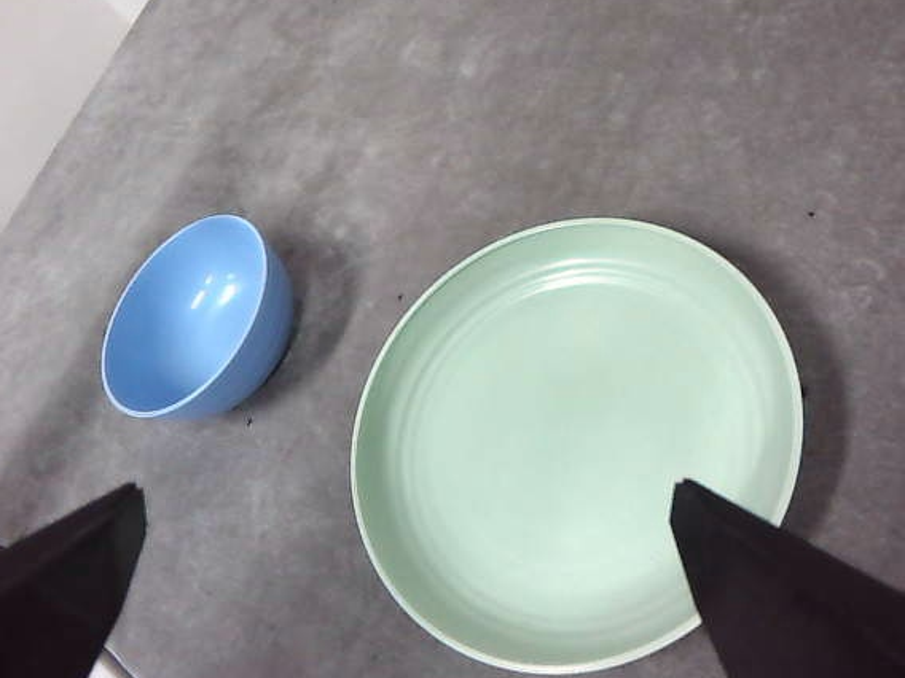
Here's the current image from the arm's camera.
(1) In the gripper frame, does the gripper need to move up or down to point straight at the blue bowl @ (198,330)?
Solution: down
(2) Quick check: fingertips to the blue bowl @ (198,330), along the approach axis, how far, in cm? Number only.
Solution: 35.7
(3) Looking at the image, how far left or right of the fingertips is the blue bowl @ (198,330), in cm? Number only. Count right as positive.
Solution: -14.4
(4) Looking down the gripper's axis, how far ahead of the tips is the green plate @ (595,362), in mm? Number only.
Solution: 201
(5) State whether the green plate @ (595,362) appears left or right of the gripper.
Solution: right
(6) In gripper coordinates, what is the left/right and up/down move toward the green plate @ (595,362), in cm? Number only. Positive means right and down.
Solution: (8.6, 6.1)
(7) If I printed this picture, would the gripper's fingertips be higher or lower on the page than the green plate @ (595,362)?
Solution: lower
